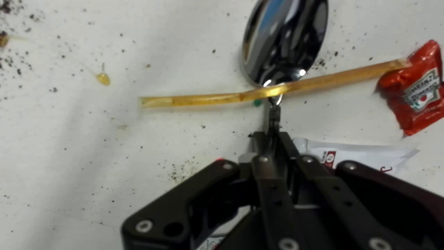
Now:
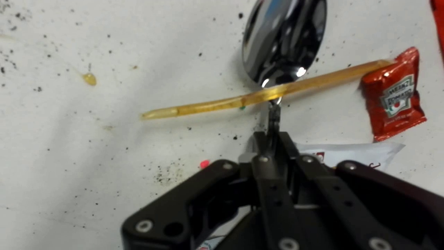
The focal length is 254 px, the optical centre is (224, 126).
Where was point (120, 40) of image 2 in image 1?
[133, 38]
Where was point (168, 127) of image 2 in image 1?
[181, 126]
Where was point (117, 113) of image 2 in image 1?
[131, 112]
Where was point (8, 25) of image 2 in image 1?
[23, 26]
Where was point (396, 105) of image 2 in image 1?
[423, 98]
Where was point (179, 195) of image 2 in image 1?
on the gripper
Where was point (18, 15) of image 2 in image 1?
[32, 16]
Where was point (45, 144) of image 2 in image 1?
[62, 144]
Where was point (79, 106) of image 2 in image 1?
[94, 106]
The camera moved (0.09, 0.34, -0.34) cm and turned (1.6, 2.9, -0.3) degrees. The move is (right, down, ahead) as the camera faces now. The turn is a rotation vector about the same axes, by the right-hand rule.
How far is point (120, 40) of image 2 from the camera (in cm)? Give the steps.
Match in image 1: (133, 38)
Lens distortion: small
Corrected for the turn = (133, 38) rotated by (-1.6, -2.9, 0.3) degrees = (120, 44)
Disparity in y = 44 - 40 = 4 px, too small to triangulate
Depth by eye ≈ 12.8 cm
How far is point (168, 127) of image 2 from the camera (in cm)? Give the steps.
Match in image 1: (181, 126)
Lens distortion: small
Corrected for the turn = (181, 126) rotated by (-1.6, -2.9, 0.3) degrees = (168, 133)
Disparity in y = 133 - 127 = 6 px, too small to triangulate
Depth by eye ≈ 15.7 cm
